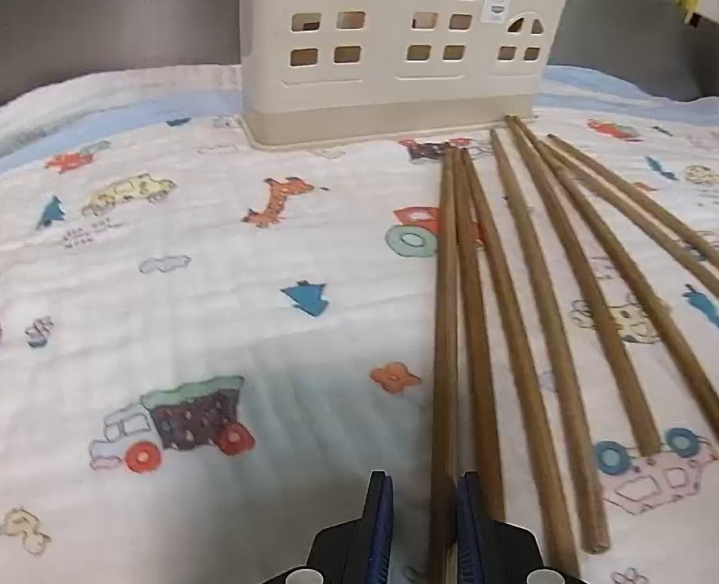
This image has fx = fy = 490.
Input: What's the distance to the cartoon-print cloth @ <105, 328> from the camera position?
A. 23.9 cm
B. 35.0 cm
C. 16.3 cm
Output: C
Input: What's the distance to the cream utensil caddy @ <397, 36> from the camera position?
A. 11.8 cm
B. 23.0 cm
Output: B
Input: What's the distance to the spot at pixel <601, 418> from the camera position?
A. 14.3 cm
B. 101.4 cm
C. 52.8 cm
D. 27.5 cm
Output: A
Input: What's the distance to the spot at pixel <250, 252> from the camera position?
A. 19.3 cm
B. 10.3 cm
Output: A
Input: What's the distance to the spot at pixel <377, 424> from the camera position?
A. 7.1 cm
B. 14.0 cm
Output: B
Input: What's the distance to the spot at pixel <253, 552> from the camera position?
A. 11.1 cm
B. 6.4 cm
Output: A
